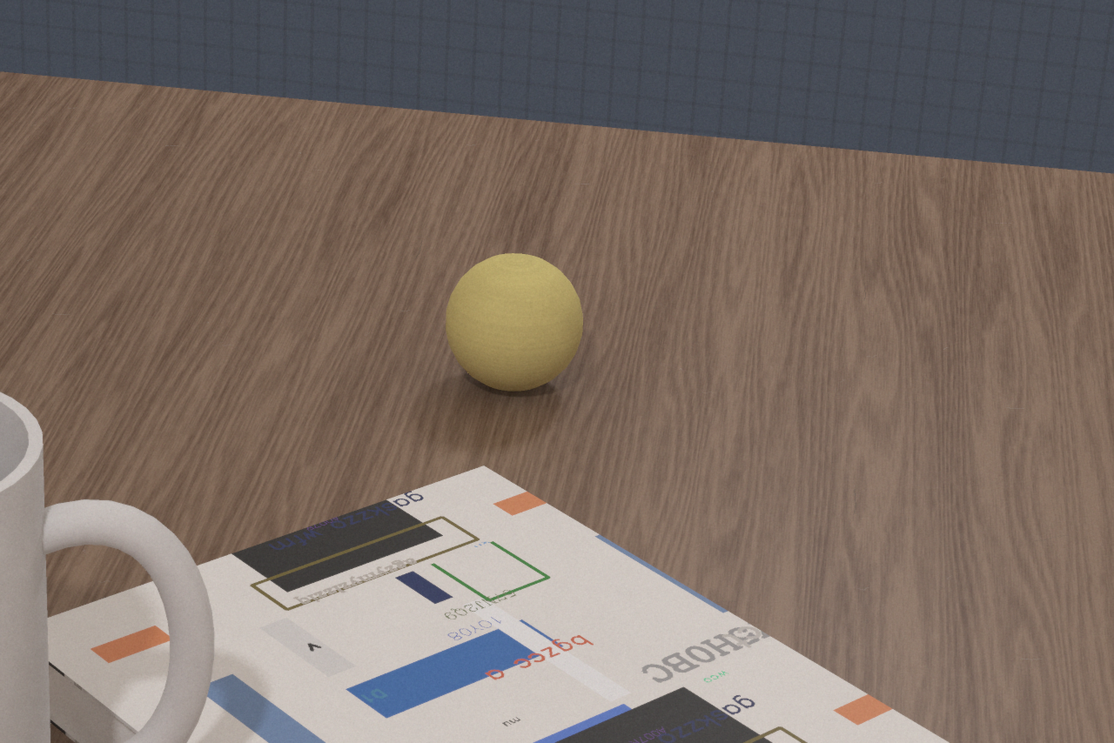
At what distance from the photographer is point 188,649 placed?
64.0 cm

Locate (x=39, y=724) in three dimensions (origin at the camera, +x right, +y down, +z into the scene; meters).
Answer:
(-0.114, 0.078, 0.639)

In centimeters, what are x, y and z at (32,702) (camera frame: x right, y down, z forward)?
(-11.5, 7.2, 63.3)

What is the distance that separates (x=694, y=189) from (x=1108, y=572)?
0.294 m

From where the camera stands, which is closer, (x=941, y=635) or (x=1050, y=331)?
(x=941, y=635)

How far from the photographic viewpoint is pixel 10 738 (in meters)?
0.627

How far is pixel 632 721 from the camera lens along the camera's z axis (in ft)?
2.307

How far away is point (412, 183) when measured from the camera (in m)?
1.055

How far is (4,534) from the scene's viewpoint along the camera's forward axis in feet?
1.987

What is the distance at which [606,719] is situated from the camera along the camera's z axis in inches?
27.69

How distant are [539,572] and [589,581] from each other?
0.014 metres

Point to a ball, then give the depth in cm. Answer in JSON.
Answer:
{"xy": [513, 322], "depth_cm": 87.8}

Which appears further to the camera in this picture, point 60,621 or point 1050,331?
point 1050,331

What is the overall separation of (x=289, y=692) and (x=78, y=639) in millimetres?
58

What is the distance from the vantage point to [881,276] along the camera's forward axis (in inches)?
39.43

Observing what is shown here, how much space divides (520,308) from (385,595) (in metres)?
0.153

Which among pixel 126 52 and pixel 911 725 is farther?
pixel 126 52

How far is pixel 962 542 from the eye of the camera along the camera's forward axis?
832mm
